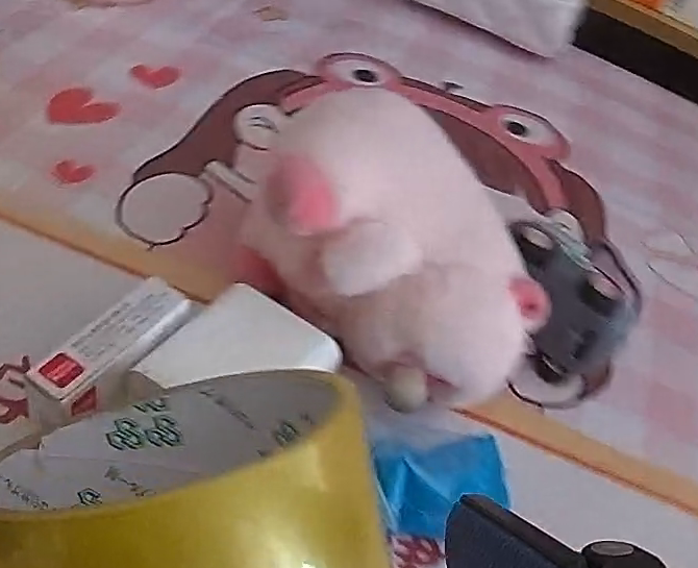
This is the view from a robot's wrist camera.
The image puts the point at (488,548) at a depth of 12 centimetres.
Of the point at (239,45) and the point at (364,401), nearest the camera position is the point at (364,401).
The point at (671,501) sits 25 centimetres from the camera.
In this image, the depth of the point at (38,353) is roughly 24 centimetres.
The distance from the camera to the point at (157,65) is 38 centimetres.
The direct distance between the point at (239,45) and the point at (38,353) works out to 24 centimetres.
